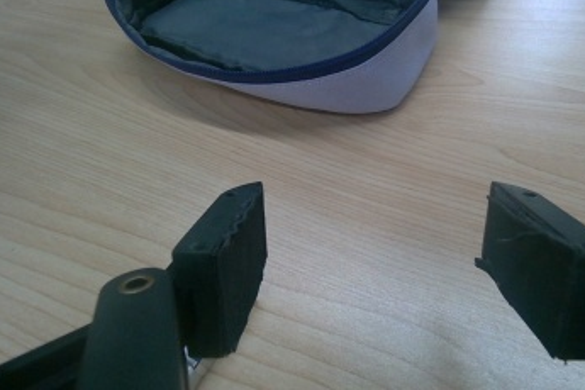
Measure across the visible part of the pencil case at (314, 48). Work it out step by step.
Real span: about 17.7 cm
Edges: (139, 48), (431, 48)
Apparent span = 431 - 139 = 292 px
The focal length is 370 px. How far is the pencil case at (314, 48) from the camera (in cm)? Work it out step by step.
Distance = focal length * real span / apparent span = 370 * 17.7 / 292 = 22.4 cm
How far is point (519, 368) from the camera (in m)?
0.132
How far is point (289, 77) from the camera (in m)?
0.183
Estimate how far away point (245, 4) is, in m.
0.283
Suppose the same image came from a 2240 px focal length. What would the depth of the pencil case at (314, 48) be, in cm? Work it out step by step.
Distance = focal length * real span / apparent span = 2240 * 17.7 / 292 = 135.8 cm
